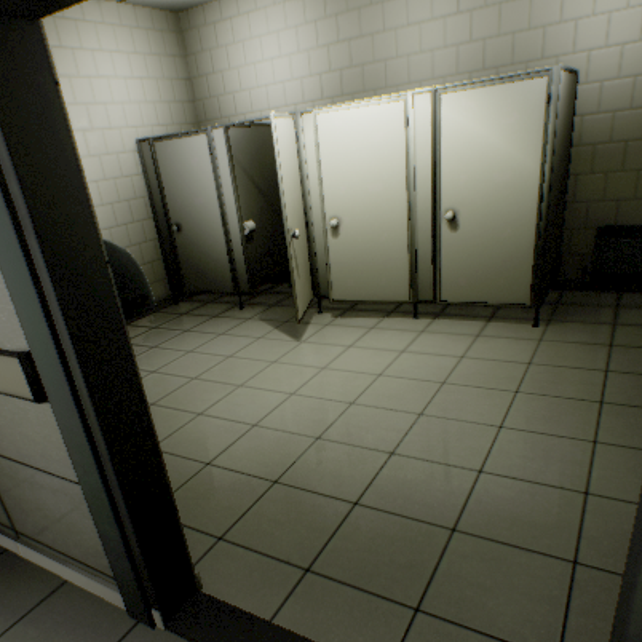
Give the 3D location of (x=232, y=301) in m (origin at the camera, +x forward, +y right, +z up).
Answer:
(6.62, -1.16, 0.21)

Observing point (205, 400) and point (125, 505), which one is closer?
point (125, 505)

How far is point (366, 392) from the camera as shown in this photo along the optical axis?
3.76 meters

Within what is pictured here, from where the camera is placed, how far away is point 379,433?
318cm

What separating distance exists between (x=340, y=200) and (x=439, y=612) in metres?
3.89

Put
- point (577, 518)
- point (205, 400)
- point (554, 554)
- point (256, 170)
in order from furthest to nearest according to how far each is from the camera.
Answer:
point (256, 170) → point (205, 400) → point (577, 518) → point (554, 554)

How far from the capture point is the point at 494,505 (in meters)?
2.44

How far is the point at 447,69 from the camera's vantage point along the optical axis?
5.52 metres

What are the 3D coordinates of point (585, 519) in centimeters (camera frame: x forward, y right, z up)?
(230, 120, -92)

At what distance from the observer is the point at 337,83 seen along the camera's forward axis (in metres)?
6.08

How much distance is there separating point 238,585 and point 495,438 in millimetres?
1730

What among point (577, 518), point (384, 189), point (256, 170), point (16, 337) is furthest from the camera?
point (256, 170)

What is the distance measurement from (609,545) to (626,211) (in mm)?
3922

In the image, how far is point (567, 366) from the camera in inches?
151

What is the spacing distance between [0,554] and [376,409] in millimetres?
2364

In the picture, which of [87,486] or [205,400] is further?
[205,400]

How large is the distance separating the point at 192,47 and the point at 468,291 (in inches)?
185

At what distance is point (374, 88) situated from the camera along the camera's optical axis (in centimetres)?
591

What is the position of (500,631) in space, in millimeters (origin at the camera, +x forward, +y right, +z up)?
(1773, 660, -1147)

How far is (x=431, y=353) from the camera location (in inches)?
170

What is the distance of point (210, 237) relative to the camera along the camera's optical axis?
6095mm

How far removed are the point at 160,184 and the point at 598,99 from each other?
14.8ft

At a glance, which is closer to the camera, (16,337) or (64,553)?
(16,337)
